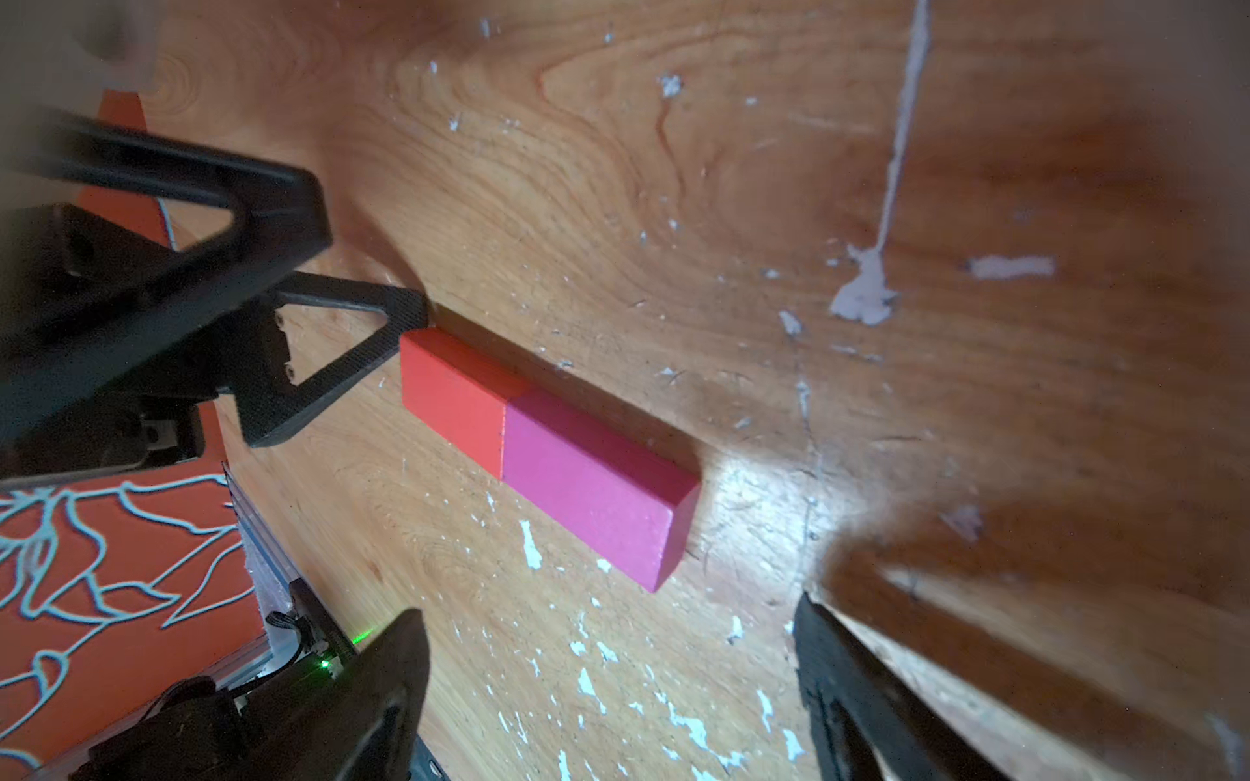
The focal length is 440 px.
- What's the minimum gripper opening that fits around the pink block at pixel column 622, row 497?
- About 1.2 inches
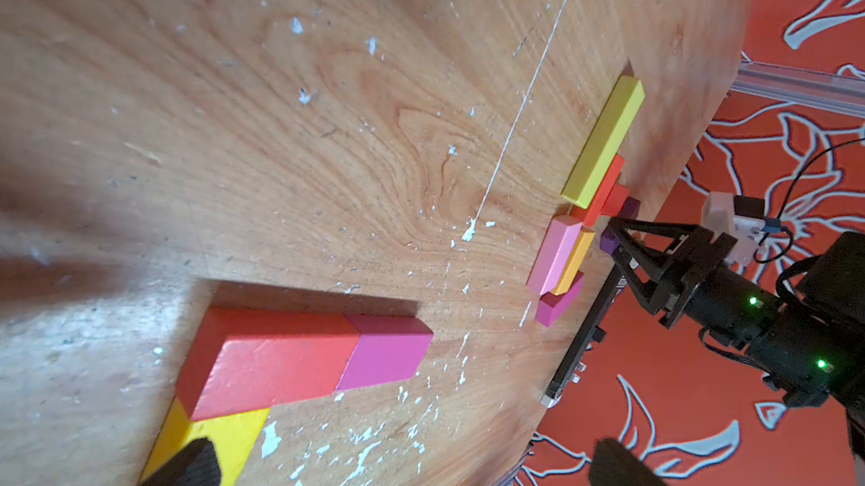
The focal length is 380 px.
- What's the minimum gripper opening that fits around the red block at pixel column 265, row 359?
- About 1.3 inches
